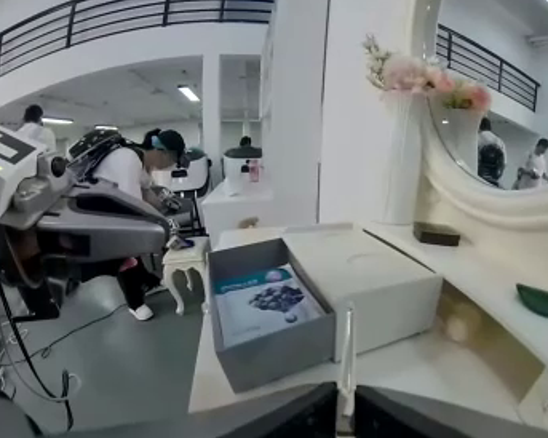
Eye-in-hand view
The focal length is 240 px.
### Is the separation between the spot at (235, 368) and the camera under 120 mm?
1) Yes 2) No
2

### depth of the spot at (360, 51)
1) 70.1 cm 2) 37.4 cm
1

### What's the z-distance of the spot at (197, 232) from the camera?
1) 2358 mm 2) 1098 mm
1

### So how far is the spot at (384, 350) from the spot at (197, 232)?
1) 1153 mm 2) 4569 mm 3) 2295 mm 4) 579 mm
3

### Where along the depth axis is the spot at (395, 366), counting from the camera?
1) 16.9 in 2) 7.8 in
2

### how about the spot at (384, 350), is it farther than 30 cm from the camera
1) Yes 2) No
2

